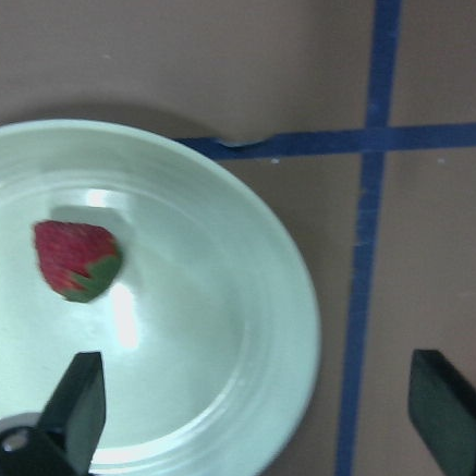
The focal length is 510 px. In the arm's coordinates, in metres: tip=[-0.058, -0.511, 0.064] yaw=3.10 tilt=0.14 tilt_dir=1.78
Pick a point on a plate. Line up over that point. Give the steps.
Plate: at (204, 328)
Going straight down, the gripper lands at: (244, 284)
Gap right in the image: about -0.018 m
Gap up in the image: about -0.024 m
Image right, in the arm's axes = (cos(yaw), sin(yaw)) = (cos(3.10), sin(3.10)) = (-0.999, 0.042)
Image up, in the arm's axes = (-sin(yaw), cos(yaw)) = (-0.042, -0.999)
Move = gap right * image right + gap up * image up = -0.018 * (-0.999, 0.042) + (-0.024) * (-0.042, -0.999) = (0.019, 0.023) m
Target = tip + move = (-0.058, -0.511) + (0.019, 0.023) = (-0.039, -0.488) m
Length of the move = sqrt(0.019^2 + 0.023^2) = 0.030 m
Lined up to begin with (within 0.02 m)? 0.030 >= 0.02, so no
